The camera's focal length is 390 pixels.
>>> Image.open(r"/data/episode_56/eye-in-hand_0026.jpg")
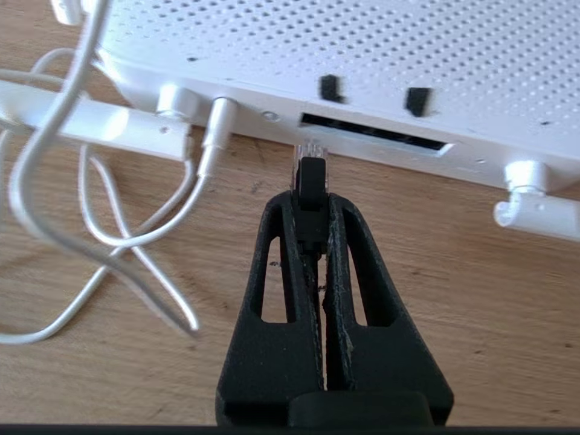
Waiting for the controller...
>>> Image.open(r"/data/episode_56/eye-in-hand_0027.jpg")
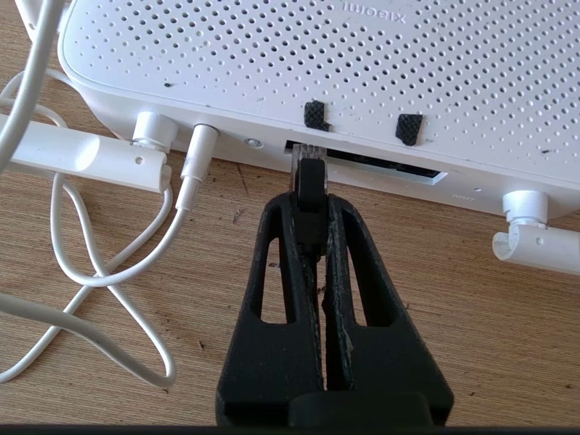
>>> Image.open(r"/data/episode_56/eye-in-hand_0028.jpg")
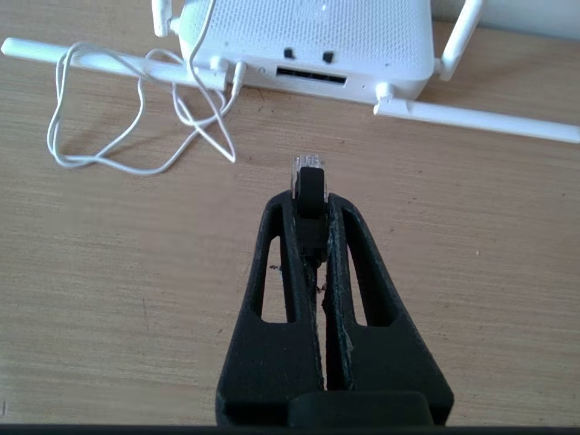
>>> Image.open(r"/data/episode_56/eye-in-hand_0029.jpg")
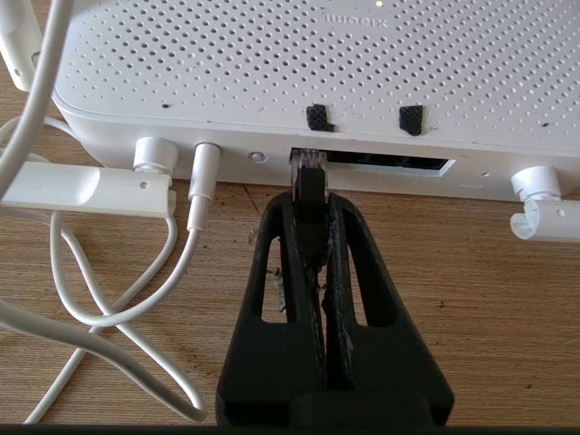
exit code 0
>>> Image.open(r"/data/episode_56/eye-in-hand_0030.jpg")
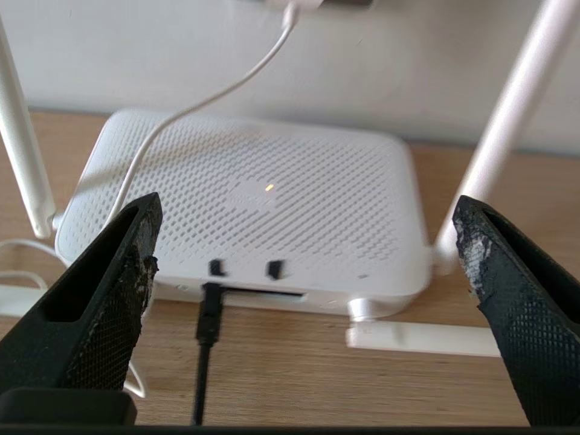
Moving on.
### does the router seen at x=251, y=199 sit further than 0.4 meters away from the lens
no

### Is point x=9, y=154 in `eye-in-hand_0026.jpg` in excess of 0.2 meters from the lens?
no

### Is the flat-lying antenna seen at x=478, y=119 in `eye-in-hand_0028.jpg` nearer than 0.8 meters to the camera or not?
yes

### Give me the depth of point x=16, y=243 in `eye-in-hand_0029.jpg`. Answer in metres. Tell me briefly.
Around 0.128 meters.

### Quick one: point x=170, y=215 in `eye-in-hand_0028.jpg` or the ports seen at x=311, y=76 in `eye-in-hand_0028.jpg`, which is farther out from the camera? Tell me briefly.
The more distant is the ports seen at x=311, y=76 in `eye-in-hand_0028.jpg`.

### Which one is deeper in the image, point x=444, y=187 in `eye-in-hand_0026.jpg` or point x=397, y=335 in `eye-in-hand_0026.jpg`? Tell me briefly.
Point x=444, y=187 in `eye-in-hand_0026.jpg` lies farther out.

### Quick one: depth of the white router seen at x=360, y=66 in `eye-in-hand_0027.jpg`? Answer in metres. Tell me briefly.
Depth: 0.127 meters.

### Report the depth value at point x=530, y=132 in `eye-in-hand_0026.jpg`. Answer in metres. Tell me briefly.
Roughly 0.136 meters from the viewpoint.

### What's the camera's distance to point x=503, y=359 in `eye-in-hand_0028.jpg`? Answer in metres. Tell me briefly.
I'd say 0.273 meters.

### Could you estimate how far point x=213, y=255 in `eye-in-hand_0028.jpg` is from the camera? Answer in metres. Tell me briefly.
Close to 0.260 meters.

